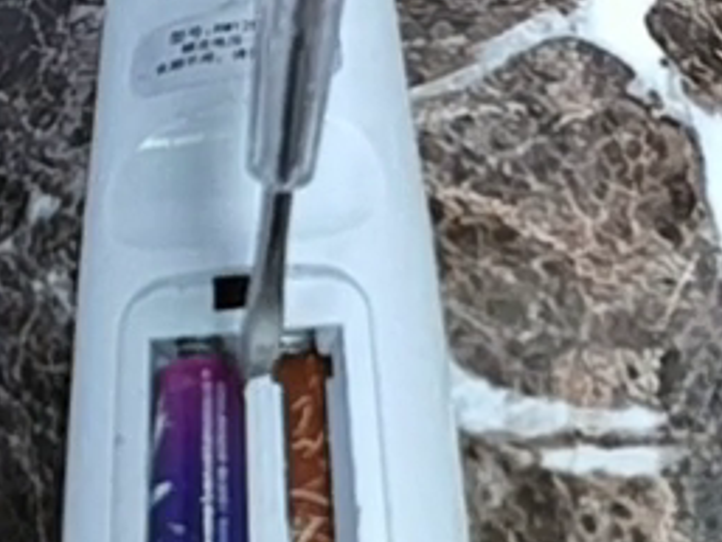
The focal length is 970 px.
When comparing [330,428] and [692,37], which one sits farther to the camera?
[692,37]

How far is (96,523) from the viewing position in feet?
0.312

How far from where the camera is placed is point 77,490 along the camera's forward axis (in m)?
0.099

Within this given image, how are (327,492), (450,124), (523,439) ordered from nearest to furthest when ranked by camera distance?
1. (327,492)
2. (523,439)
3. (450,124)

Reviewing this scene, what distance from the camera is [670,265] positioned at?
0.412 feet

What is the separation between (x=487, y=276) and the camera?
12.8cm

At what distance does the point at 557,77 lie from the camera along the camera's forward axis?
14.1 cm

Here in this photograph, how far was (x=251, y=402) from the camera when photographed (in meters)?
0.101

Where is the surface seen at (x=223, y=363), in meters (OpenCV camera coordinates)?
(-0.015, 0.010, 0.103)

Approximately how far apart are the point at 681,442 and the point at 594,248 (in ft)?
0.094

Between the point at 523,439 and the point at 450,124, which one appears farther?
the point at 450,124

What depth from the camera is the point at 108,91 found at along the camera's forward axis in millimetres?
124

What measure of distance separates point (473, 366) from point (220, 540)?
0.043m

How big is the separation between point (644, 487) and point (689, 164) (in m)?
0.047

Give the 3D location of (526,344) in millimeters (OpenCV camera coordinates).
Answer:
(21, 9, 123)

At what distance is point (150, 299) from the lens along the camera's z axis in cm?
10.6

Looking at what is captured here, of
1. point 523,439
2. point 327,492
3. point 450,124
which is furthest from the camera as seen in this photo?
point 450,124

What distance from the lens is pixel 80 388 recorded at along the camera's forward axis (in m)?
0.104

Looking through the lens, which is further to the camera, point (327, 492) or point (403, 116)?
point (403, 116)

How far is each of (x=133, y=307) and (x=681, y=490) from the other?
6.9 centimetres

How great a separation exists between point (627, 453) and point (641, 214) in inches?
1.33

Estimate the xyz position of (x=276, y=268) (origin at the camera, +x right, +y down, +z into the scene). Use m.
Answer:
(-0.009, 0.000, 0.101)

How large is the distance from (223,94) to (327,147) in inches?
0.58
